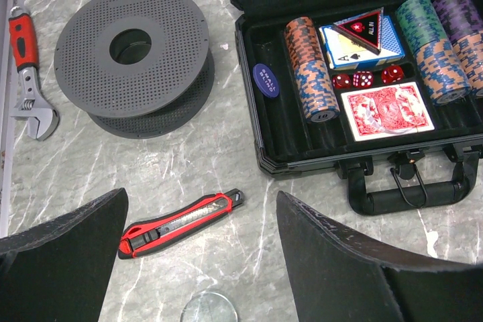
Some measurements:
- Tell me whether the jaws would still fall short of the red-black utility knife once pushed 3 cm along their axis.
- Yep
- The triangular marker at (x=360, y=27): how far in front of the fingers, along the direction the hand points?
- Projected onto the approach axis, the distance from the fingertips to the triangular marker at (x=360, y=27) comes to 29.1 cm.
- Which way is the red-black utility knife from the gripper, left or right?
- To grasp the red-black utility knife, the jaws have to slide left.
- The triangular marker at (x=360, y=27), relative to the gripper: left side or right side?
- The side of the gripper that the triangular marker at (x=360, y=27) is on is the right.
